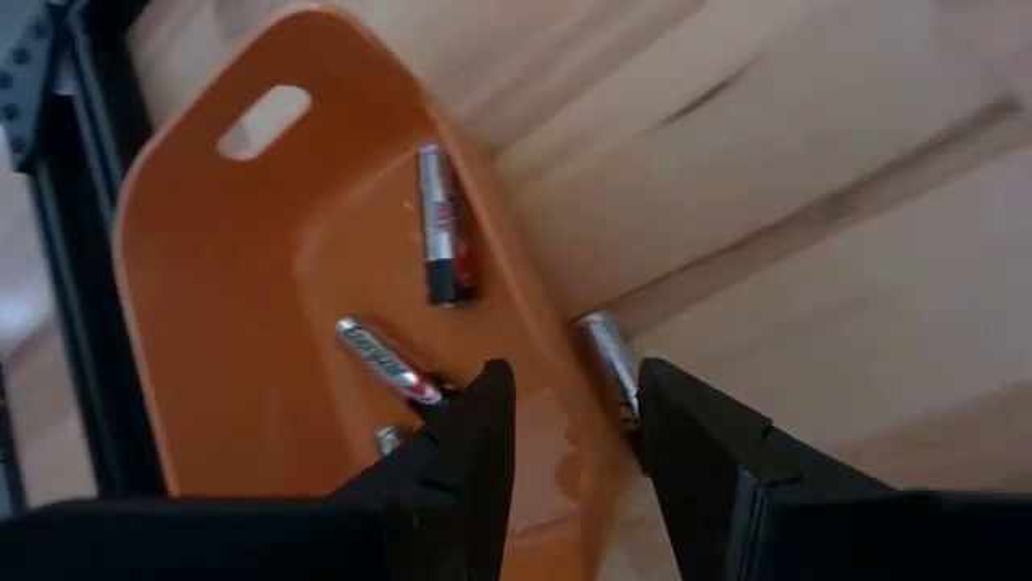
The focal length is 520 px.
[request] Mirror the photo across its vertical centre line. From the silver battery near (610, 349), which way is the silvery-dark battery near (442, 196) now, right or left?
[reply] right
[request] Is a small leftward camera yaw a good way to centre the orange tray near (270, 241)?
[reply] yes
[request] Sweeping your eyes across the image from right to left, which do you reach first, the silver battery near (610, 349) or the silvery-dark battery near (442, 196)?
[reply] the silver battery
[request] Relative to the orange tray near (270, 241), is the camera's pointing error a leftward one?
[reply] no
